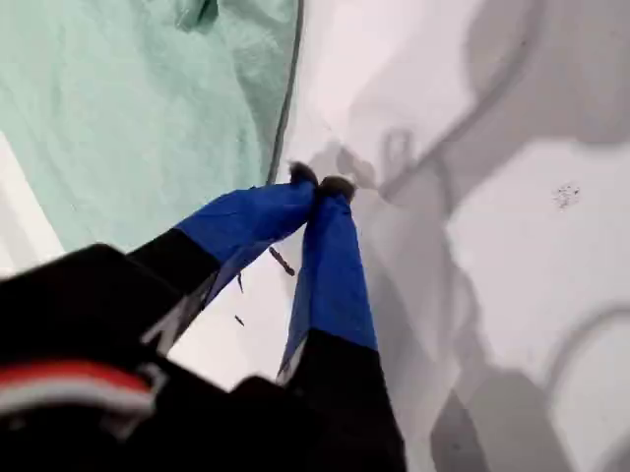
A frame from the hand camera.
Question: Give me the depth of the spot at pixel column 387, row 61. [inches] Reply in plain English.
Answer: From where the picture was taken, the spot at pixel column 387, row 61 is about 7.3 inches away.

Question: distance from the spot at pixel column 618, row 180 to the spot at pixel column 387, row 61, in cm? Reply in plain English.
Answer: The Euclidean distance from the spot at pixel column 618, row 180 to the spot at pixel column 387, row 61 measures 9.0 centimeters.

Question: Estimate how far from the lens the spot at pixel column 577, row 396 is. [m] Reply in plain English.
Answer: The camera is separated from the spot at pixel column 577, row 396 by 0.162 meters.

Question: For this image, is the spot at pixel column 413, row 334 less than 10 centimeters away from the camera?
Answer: No

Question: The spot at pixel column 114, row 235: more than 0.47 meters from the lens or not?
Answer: No

